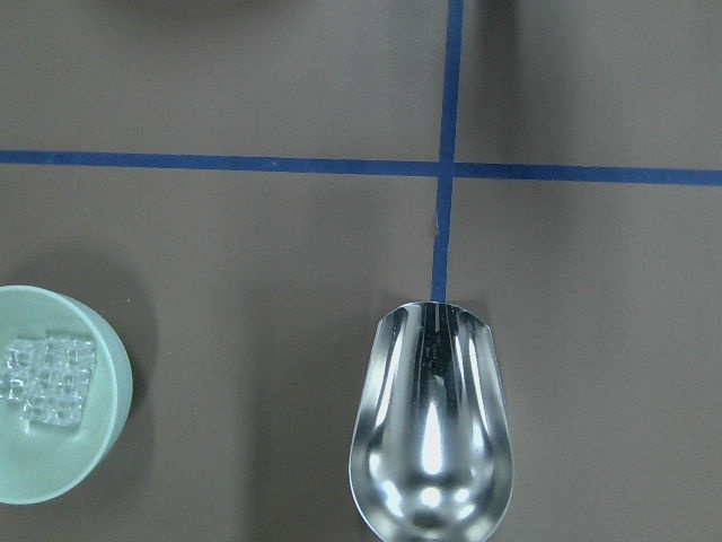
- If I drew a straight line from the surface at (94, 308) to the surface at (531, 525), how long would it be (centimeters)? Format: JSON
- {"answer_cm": 33.9}
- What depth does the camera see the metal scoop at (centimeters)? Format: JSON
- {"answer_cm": 32.1}
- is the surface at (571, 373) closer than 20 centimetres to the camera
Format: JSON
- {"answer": false}
